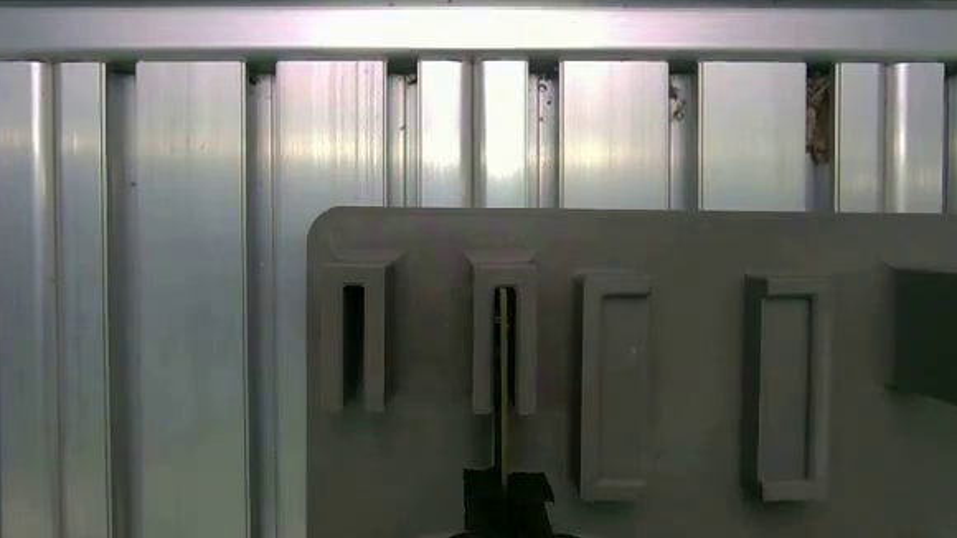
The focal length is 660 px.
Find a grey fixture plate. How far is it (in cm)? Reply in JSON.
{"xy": [705, 395], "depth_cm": 17.8}
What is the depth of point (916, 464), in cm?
17.9
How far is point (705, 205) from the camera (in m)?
0.184
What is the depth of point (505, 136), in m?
0.185
